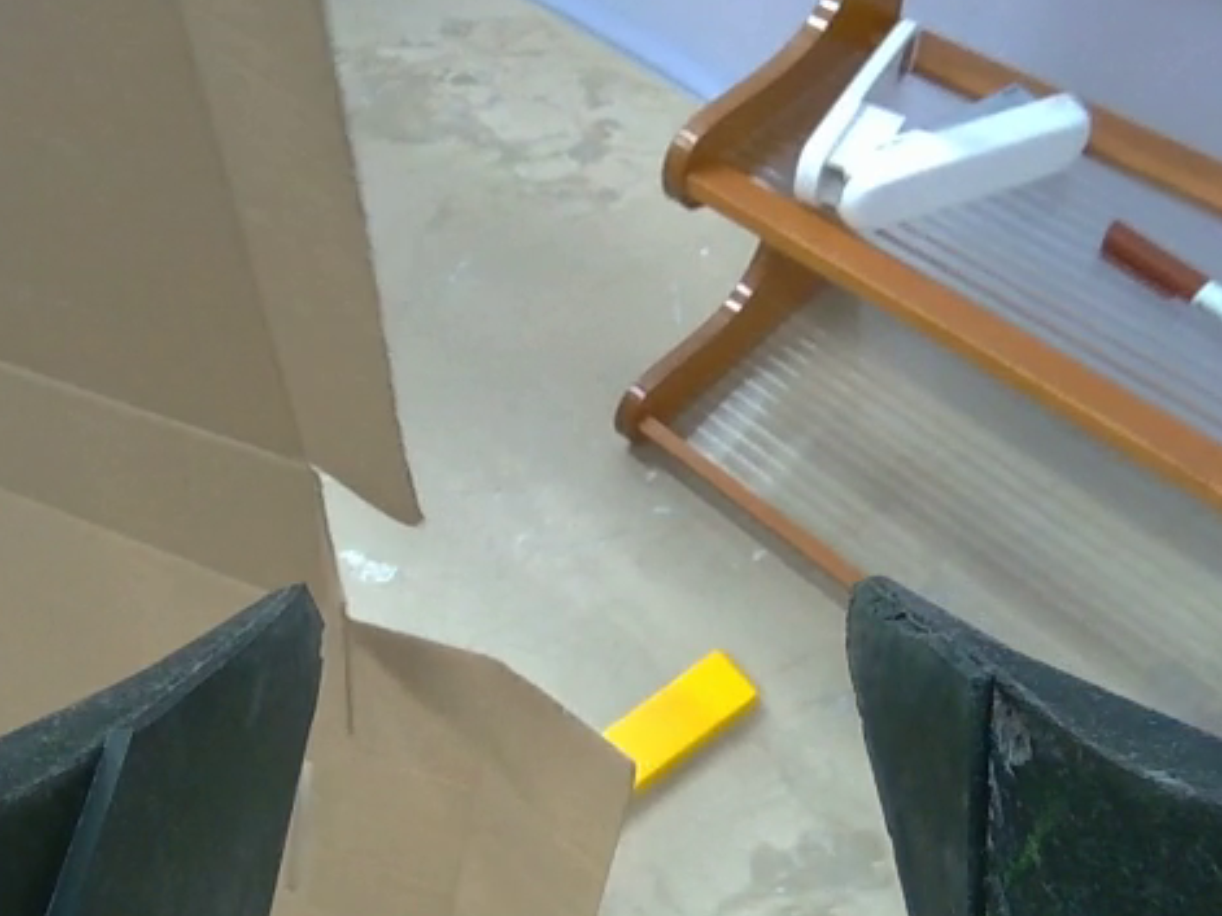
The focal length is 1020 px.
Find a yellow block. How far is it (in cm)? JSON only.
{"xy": [681, 717], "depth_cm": 45.0}
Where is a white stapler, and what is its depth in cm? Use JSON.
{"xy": [940, 146], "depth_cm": 38.7}
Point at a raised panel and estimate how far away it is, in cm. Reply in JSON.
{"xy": [19, 141], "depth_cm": 25.9}
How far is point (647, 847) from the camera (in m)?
0.43
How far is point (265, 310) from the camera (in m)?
0.26
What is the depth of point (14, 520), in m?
0.39
